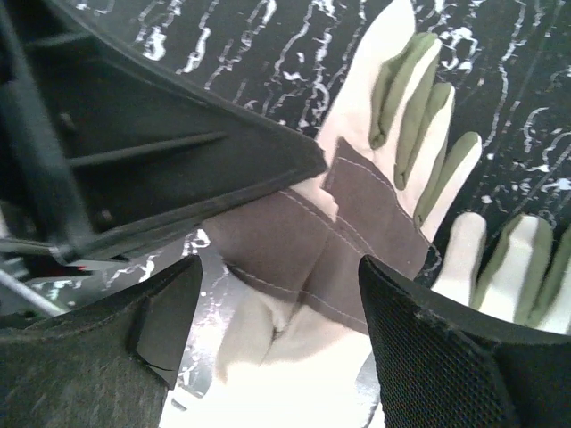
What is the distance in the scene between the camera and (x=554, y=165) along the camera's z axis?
0.273 meters

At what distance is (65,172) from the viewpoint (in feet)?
0.283

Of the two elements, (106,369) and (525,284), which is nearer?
(106,369)

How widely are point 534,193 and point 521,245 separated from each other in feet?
0.157

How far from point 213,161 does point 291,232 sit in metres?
0.044

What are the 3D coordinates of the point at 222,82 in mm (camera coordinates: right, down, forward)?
(-64, -137, 352)

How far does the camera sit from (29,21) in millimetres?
99

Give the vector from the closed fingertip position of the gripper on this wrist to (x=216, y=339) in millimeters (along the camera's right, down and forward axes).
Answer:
(-61, 91, 167)

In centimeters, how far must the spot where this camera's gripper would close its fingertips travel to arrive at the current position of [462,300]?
18.1

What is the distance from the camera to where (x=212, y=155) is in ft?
0.371

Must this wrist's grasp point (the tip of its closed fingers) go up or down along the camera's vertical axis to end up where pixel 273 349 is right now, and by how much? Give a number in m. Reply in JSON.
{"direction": "down", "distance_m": 0.036}

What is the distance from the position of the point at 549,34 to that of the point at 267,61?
0.797 ft

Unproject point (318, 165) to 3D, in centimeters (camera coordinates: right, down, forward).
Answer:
(1.2, -1.9, 12.6)

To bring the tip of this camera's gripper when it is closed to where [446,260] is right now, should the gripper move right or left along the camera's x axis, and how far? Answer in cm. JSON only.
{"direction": "right", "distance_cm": 12.0}

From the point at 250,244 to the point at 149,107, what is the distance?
61 mm

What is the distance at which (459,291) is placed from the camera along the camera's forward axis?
10.23 inches

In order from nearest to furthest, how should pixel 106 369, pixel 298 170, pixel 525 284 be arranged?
1. pixel 106 369
2. pixel 298 170
3. pixel 525 284

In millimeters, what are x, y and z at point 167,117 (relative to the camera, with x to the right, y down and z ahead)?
(-38, -32, 111)

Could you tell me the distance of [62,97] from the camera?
10.2 centimetres

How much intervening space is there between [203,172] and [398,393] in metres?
0.090

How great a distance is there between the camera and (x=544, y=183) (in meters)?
0.273

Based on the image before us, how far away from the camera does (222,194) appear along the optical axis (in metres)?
0.111

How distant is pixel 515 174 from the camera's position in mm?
279

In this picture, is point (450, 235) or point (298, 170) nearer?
point (298, 170)

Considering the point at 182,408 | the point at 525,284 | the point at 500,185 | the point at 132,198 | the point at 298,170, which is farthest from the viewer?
the point at 182,408

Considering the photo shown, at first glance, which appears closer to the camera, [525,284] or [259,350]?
[259,350]
